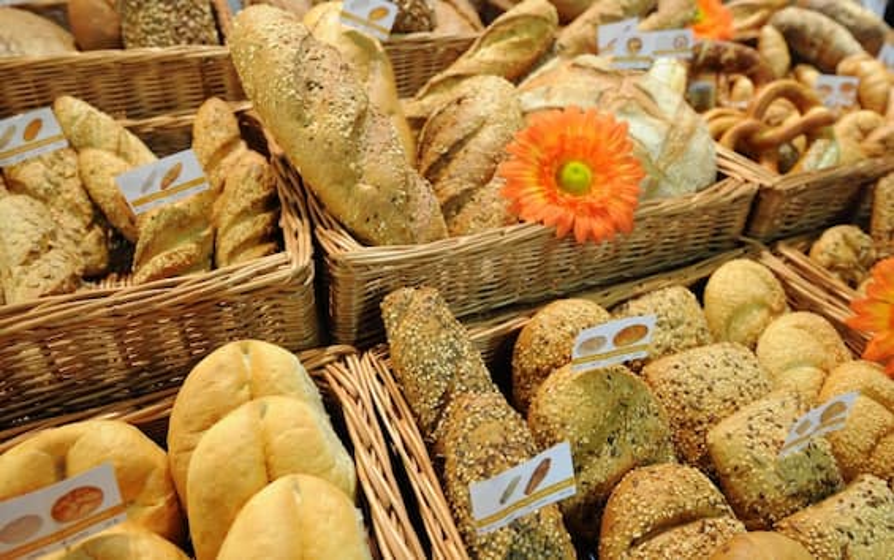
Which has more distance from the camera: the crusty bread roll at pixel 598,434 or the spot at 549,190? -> The spot at 549,190 is further away.
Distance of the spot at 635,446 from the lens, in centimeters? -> Depth: 56 cm.
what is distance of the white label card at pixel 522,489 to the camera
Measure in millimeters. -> The camera is 495 mm from the white label card at pixel 522,489.
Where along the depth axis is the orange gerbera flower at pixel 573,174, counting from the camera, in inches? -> About 27 in.
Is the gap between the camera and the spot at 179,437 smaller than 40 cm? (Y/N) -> N
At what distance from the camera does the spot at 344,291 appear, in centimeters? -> About 61 cm.
